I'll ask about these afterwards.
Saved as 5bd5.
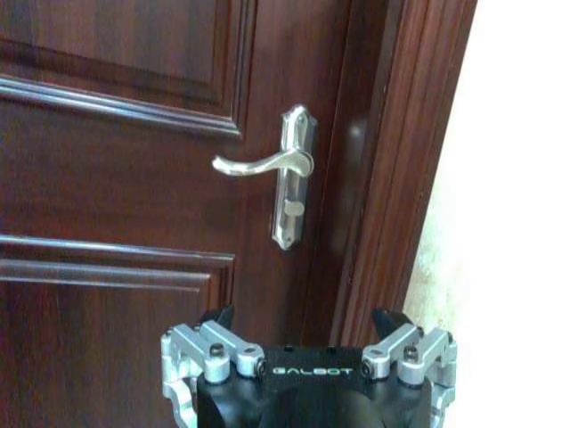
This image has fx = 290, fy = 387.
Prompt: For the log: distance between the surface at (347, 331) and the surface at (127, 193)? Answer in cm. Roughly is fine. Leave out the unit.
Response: 32

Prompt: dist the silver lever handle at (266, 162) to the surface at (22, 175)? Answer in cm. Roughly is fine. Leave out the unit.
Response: 31

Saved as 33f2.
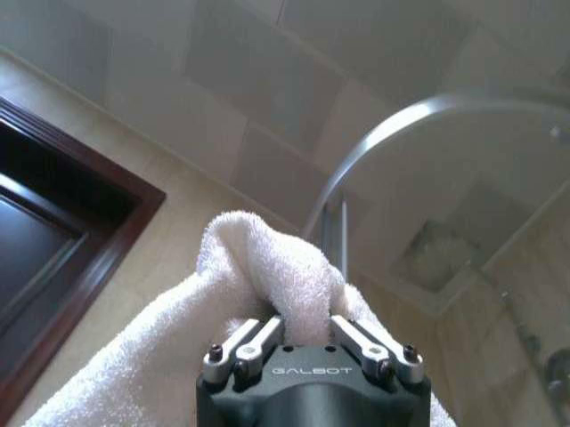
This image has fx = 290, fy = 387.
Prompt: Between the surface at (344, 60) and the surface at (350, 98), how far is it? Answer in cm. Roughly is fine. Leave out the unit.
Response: 11

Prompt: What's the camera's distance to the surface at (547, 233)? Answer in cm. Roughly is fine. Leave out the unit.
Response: 115

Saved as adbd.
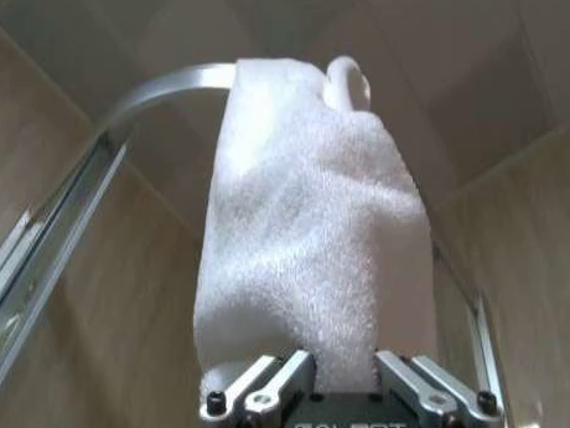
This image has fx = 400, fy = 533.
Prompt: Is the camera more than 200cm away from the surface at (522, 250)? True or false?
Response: False.

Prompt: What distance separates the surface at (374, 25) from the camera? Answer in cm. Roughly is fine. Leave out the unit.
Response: 111

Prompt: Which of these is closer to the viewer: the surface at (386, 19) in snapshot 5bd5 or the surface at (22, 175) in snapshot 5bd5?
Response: surface at (386, 19) in snapshot 5bd5

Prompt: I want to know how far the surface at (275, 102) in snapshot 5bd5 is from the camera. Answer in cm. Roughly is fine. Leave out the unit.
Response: 40

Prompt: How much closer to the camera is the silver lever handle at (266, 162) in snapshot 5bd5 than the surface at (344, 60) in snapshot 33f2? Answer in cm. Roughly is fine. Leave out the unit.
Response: 74

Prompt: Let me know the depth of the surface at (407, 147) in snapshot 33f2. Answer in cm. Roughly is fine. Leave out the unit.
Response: 118

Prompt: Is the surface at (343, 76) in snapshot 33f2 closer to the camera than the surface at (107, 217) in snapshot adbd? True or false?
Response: True.

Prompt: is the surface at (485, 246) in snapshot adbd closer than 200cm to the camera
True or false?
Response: True.

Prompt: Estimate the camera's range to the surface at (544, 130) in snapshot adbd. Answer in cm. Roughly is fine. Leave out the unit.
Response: 120

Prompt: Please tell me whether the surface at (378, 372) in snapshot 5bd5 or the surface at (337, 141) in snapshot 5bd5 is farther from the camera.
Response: surface at (337, 141) in snapshot 5bd5

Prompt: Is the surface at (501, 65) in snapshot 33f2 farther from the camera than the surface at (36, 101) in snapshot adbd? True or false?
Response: False.

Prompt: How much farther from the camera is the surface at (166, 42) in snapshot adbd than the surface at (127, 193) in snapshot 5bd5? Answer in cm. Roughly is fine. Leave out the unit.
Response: 84

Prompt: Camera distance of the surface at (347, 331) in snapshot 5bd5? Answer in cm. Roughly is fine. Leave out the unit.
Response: 37

